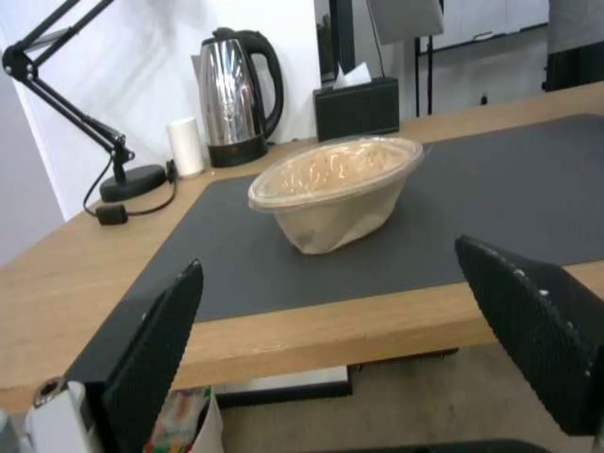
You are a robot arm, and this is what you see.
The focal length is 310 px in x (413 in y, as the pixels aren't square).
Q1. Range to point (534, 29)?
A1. I'd estimate 252.0 centimetres.

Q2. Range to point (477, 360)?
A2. I'd estimate 117.0 centimetres.

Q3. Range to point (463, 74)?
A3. I'd estimate 272.3 centimetres.

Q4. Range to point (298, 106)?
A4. I'd estimate 82.9 centimetres.

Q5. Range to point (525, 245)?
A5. I'd estimate 28.9 centimetres.

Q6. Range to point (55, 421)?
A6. I'd estimate 6.0 centimetres.

